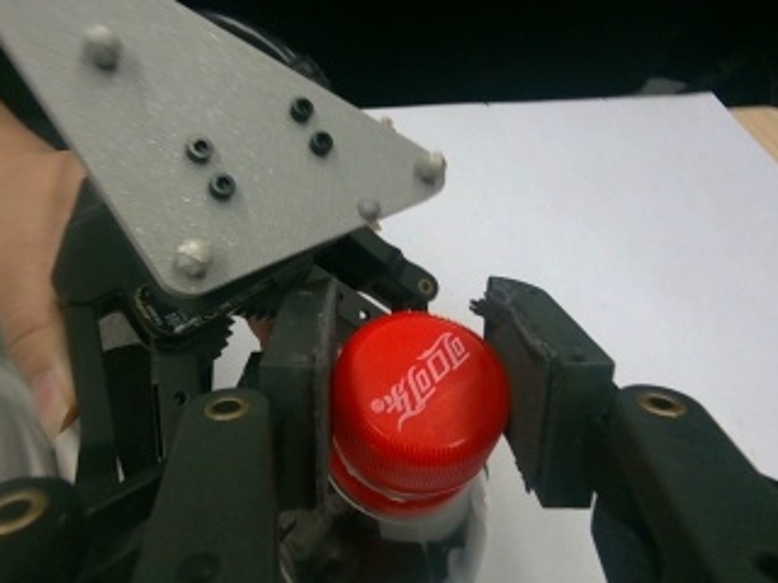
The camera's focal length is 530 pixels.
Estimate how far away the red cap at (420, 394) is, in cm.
9.0
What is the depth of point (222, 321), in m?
0.14
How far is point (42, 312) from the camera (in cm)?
14.1
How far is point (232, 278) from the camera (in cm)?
8.9
